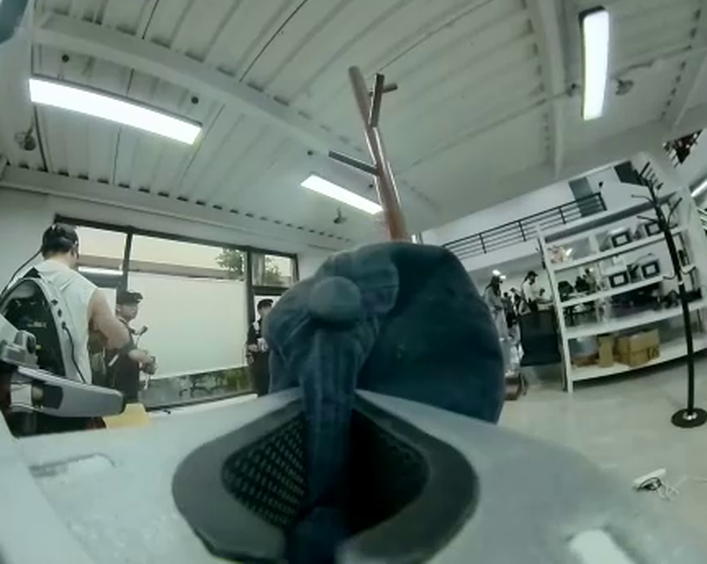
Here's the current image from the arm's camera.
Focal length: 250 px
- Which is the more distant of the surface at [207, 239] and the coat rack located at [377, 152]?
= surface at [207, 239]
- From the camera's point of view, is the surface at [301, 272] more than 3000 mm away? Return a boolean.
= true
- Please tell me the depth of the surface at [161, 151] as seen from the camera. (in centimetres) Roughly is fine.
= 168
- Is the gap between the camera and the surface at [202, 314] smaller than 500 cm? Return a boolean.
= true
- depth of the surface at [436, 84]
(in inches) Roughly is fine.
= 60
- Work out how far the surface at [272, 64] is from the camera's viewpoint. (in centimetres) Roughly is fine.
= 121
